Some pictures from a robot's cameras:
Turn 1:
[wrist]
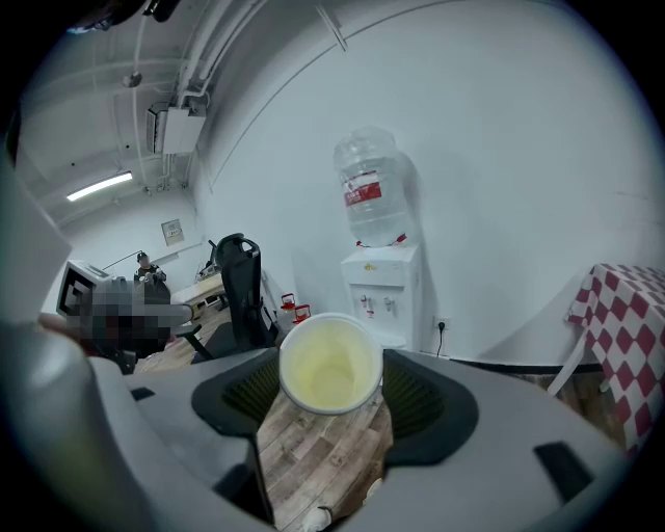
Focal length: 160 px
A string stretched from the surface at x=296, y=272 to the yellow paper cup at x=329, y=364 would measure 1314 millimeters.
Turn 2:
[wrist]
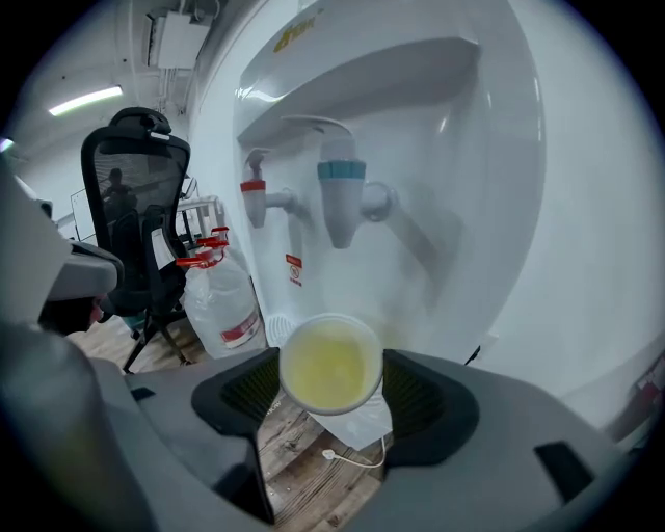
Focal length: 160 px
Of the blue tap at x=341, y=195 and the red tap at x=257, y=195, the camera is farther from the red tap.
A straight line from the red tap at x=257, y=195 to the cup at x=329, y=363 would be 156 millimeters long.
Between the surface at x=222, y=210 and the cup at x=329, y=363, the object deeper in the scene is the surface at x=222, y=210.
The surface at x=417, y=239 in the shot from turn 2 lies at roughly 82 millimeters from the camera.
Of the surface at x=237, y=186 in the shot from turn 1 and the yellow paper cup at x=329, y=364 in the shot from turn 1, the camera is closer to the yellow paper cup at x=329, y=364 in the shot from turn 1.
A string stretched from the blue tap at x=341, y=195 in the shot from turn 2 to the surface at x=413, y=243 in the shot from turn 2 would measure 49 millimeters.
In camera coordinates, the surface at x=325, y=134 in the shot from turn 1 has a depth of 766 millimeters.
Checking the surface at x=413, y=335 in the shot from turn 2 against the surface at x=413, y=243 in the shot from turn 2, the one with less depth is the surface at x=413, y=243 in the shot from turn 2.
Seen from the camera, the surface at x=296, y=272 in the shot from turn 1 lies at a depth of 1377 millimeters.
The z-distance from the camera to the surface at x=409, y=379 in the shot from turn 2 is 62 millimeters.
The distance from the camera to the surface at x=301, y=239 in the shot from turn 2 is 158 millimeters.
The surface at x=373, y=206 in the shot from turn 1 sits 544 millimeters from the camera.
